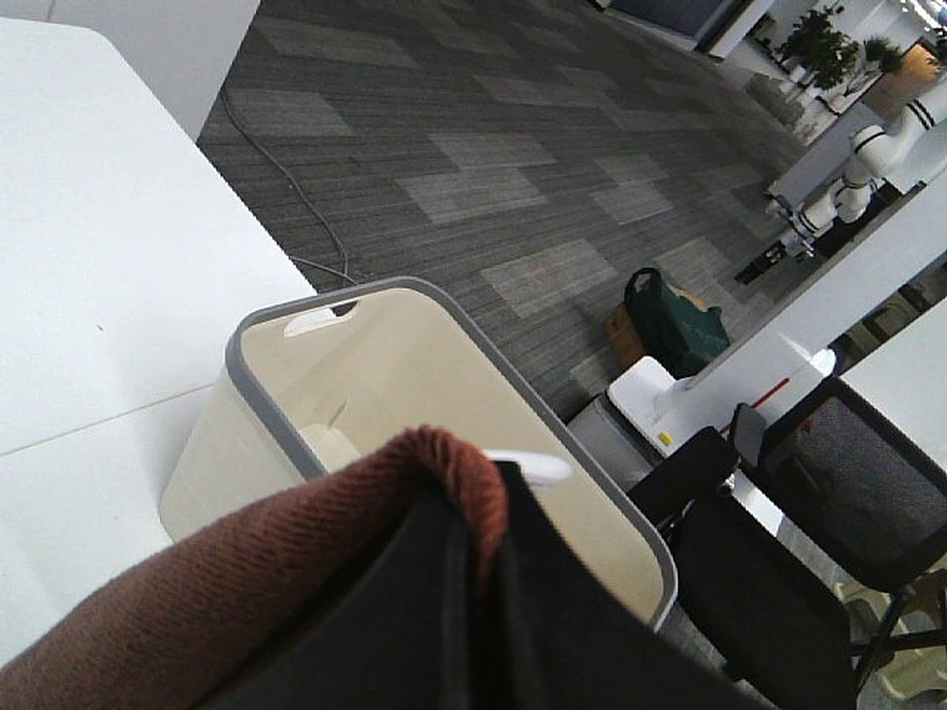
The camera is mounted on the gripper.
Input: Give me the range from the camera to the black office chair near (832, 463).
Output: around 1.597 m
